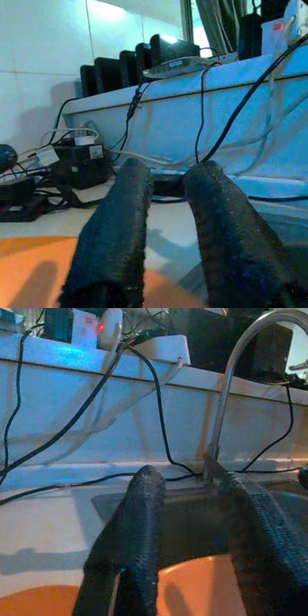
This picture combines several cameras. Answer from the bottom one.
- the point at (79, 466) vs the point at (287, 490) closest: point at (79, 466)
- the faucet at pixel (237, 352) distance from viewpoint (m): 0.48
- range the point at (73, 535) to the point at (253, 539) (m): 0.31
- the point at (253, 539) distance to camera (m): 0.06
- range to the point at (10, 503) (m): 0.39
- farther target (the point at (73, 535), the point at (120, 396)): point at (120, 396)
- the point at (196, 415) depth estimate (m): 0.56
